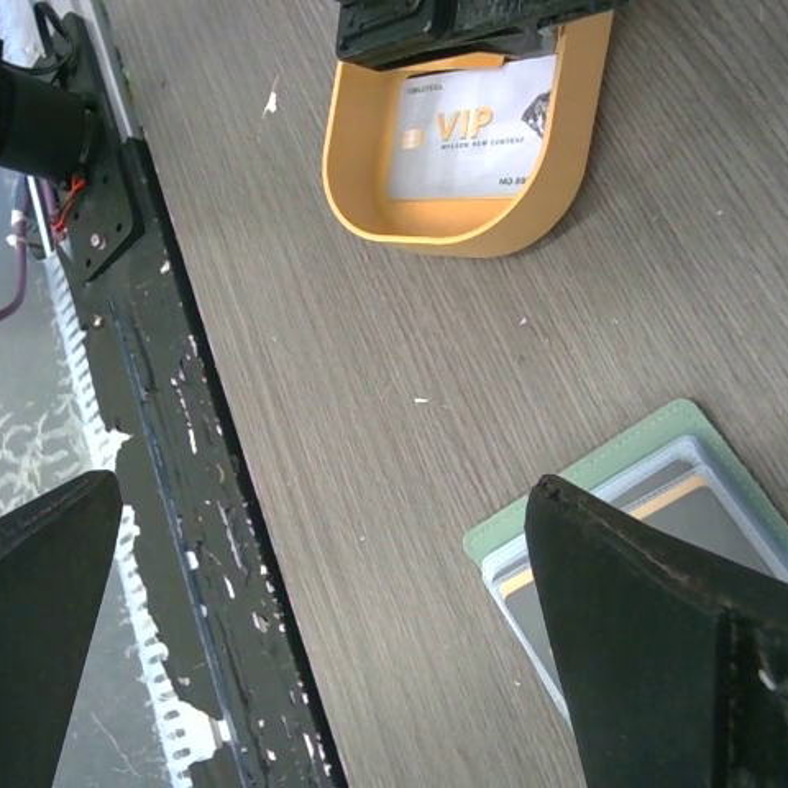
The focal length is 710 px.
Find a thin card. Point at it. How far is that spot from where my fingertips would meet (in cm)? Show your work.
Where the fingertips would meet: at (316, 489), depth ~ 14.9 cm
Thin card: at (471, 114), depth ~ 29.4 cm
Forward = object depth - fingertip depth = 29.4 - 14.9 = 14.5 cm
Right of the fingertips ~ 6.1 cm
Down from the fingertips ~ -13.8 cm
Total distance = sqrt(forward**2 + right**2 + down**2) = sqrt(14.5**2 + 6.1**2 + (-13.8)**2) = 20.9 cm
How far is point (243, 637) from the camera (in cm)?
38.4
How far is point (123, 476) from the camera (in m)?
0.454
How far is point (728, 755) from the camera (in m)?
0.075
